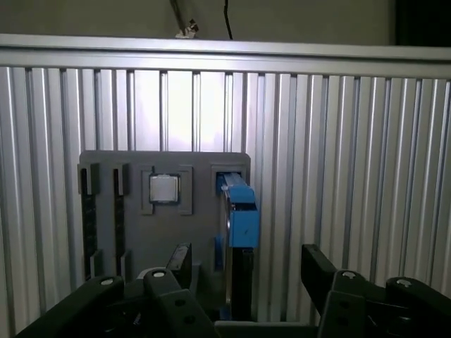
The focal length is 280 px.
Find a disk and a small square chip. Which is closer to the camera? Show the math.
Disk: pixel (239, 220), depth ≈ 19.2 cm
Small square chip: pixel (163, 189), depth ≈ 32.7 cm
Depths: 19.2 < 32.7
Closer: disk
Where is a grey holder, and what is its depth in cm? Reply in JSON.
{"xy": [163, 240], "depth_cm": 34.6}
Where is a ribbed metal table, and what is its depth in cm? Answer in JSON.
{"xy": [352, 162], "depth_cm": 35.7}
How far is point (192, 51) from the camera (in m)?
0.327
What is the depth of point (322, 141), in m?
0.353
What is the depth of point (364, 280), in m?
0.103
